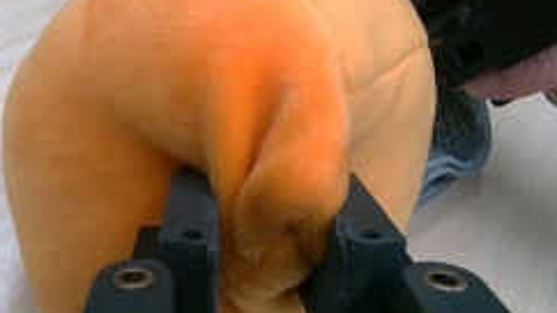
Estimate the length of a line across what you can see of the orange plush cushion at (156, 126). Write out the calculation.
Physical size ≈ 9.3 cm
Edge pixels: (4, 104), (421, 164)
Apparent size = sqrt((421 - 4)^2 + (164 - 104)^2) = 421 px
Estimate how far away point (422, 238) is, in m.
0.23
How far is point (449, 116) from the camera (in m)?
0.24
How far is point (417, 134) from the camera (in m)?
0.11
